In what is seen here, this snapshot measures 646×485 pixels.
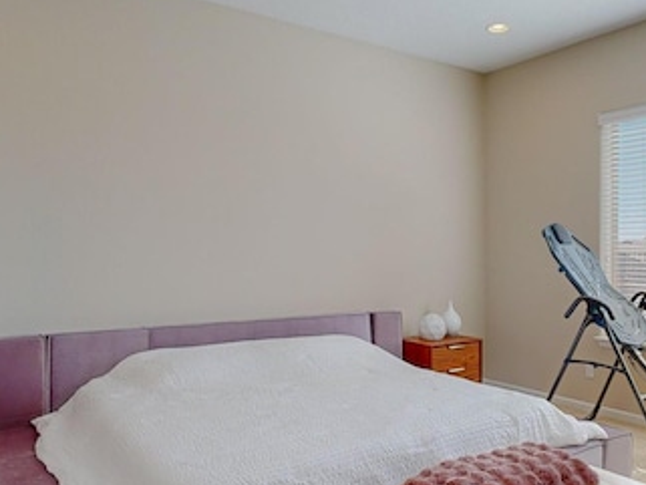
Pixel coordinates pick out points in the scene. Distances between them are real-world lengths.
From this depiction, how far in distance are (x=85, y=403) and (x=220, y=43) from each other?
224cm

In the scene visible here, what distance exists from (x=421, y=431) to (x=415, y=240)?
2469 millimetres

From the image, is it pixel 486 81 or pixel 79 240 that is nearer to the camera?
pixel 79 240

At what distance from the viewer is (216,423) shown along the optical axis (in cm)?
237

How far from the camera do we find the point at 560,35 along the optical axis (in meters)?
4.07

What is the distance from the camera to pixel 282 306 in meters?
3.95

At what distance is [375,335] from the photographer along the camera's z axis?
4.16 meters

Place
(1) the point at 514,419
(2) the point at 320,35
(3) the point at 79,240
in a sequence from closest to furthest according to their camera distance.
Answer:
(1) the point at 514,419 < (3) the point at 79,240 < (2) the point at 320,35

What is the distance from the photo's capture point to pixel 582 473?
186 centimetres

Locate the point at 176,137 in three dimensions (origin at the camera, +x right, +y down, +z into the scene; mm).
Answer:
(-855, -621, 3628)

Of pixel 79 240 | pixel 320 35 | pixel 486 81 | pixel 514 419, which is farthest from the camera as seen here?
pixel 486 81

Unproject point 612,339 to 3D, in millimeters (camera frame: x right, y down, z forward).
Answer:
(1584, 527, 3053)

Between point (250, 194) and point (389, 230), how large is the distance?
1.15 metres

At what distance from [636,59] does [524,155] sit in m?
1.11

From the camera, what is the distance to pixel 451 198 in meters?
4.82

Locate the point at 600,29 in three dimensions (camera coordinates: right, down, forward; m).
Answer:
(1.93, -1.48, 3.93)

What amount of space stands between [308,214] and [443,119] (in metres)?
1.52

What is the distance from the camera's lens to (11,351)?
120 inches

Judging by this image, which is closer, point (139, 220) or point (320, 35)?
point (139, 220)

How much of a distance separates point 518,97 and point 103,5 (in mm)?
3087

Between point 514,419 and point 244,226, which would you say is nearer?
point 514,419

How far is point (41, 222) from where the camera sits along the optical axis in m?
3.26

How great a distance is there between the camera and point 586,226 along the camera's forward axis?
4171 mm
